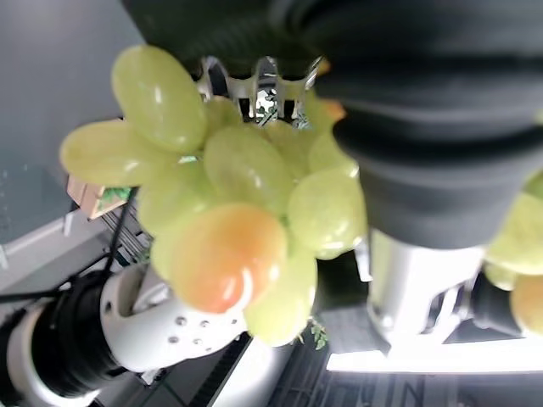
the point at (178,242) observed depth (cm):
9.3
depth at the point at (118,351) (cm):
20.2
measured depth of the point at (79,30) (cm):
36.8
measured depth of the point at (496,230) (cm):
6.4
